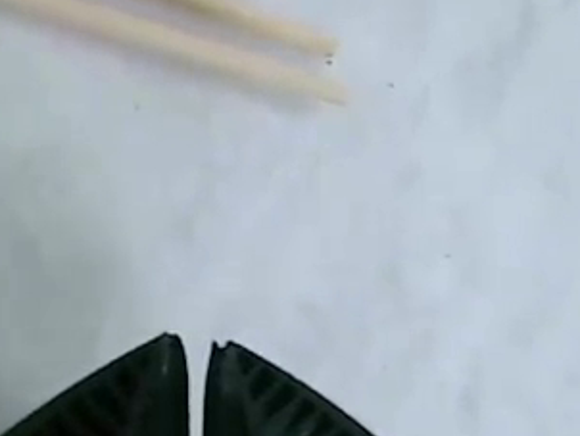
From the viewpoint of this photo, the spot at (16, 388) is 0.14m away.
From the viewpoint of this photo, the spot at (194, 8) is 0.17m away.
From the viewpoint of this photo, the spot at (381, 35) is 0.19m away.
